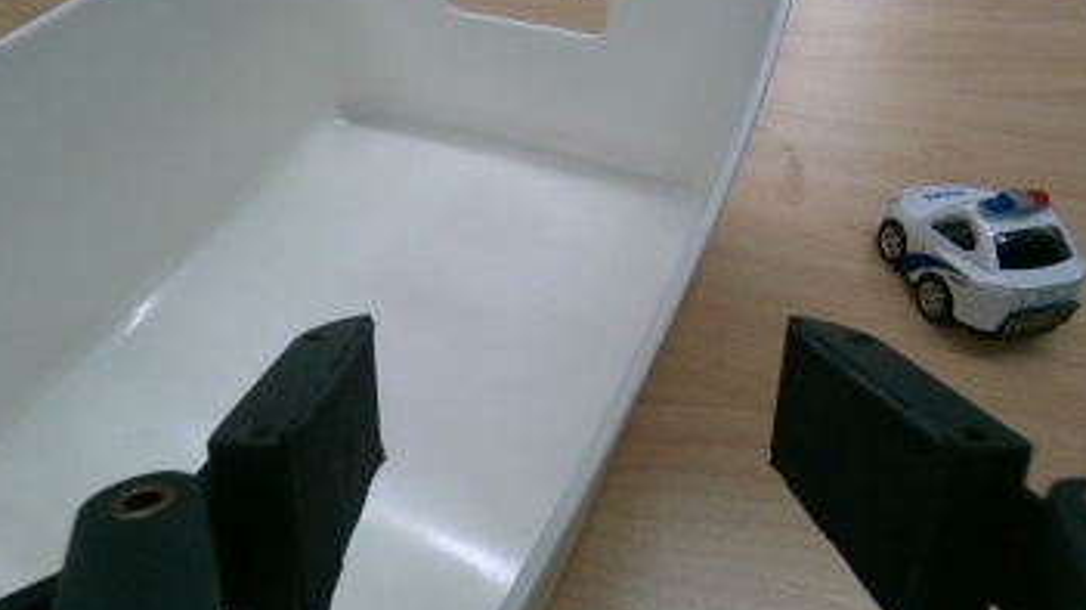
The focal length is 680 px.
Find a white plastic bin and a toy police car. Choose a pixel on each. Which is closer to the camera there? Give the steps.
White plastic bin: at (329, 264), depth ≈ 25.9 cm
Toy police car: at (985, 258), depth ≈ 20.4 cm
Depths: 20.4 < 25.9
Closer to the camera: toy police car
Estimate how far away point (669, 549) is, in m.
0.18
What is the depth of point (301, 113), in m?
0.30
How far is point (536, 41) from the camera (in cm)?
27.1
